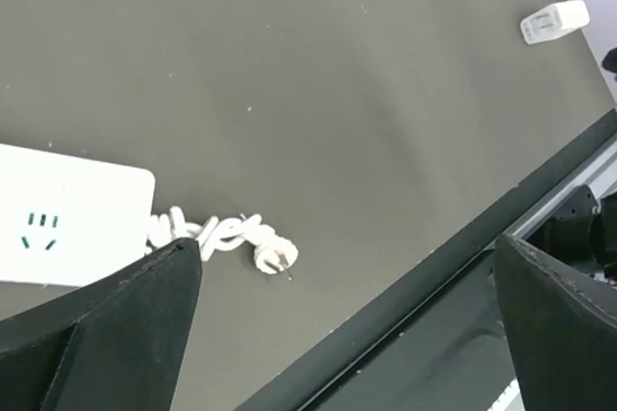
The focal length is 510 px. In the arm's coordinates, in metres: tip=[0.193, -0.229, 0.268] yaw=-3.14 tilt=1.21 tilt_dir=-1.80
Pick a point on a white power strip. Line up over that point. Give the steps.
White power strip: pixel (8, 214)
Where the gripper would land: (164, 294)
Gap right in the picture: about -0.099 m
Gap up in the picture: about 0.041 m
Picture right, in the arm's axes = (cos(yaw), sin(yaw)) = (cos(-3.14), sin(-3.14)) = (-1.000, -0.002)
Picture up, in the arm's axes = (-sin(yaw), cos(yaw)) = (0.002, -1.000)
Move = gap right * picture right + gap up * picture up = -0.099 * (-1.000, -0.002) + 0.041 * (0.002, -1.000) = (0.099, -0.041) m
Goal = tip + move = (0.193, -0.229) + (0.099, -0.041) = (0.292, -0.270) m
Distance to move = sqrt(0.099^2 + (-0.041)^2) = 0.107 m
Already lined up (within 0.02 m)? 0.107 >= 0.02, so no
